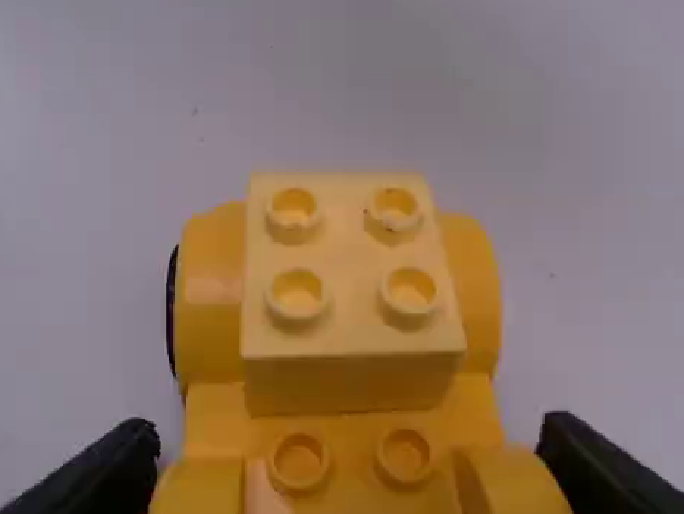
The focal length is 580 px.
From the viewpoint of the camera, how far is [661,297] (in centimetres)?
14.1

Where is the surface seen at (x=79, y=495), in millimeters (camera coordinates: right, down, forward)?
(-31, 29, 70)

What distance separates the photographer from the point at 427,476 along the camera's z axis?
0.084 m

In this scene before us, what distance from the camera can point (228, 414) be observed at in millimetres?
91

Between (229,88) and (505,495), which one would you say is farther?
(229,88)

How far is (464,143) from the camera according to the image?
0.172m

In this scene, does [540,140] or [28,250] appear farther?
[540,140]

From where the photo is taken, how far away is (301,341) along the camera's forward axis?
81 mm

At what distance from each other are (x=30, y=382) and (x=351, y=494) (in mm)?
72

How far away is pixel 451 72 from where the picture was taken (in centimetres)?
19.4

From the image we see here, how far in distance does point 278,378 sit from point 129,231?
75 millimetres

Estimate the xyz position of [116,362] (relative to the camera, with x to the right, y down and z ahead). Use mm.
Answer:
(-47, 22, 120)

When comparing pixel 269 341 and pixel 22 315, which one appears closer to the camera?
pixel 269 341

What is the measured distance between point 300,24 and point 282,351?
0.159 meters

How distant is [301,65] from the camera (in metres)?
0.190

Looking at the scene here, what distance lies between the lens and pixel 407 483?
0.273 feet

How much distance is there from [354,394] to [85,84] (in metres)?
0.139
